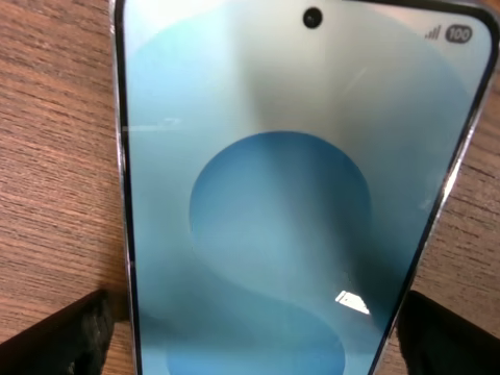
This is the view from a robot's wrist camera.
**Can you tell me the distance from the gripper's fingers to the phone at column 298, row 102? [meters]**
Around 0.058 m, I'd say.

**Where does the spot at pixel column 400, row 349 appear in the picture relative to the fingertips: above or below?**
In the picture, the spot at pixel column 400, row 349 is below the fingertips.

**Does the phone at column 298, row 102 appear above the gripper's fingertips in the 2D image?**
Yes.

